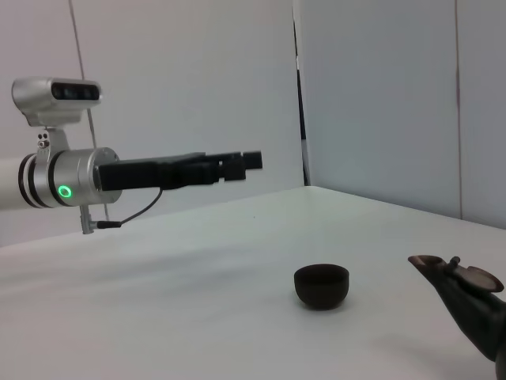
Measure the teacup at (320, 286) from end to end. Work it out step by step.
Actual size ≈ 4.8 cm
Edge pixels: (295, 286), (348, 286)
Size in pixels = 348 - 295 = 53 px
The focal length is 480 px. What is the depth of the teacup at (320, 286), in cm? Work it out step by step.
Distance from the camera = focal length × actual size / size in pixels = 480 × 4.8 / 53 = 43.5 cm
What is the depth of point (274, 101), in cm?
92.2
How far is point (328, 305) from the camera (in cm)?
43.6
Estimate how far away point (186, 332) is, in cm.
42.7
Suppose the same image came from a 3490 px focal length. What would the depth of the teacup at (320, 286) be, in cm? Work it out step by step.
Distance from the camera = focal length × actual size / size in pixels = 3490 × 4.8 / 53 = 316.1 cm
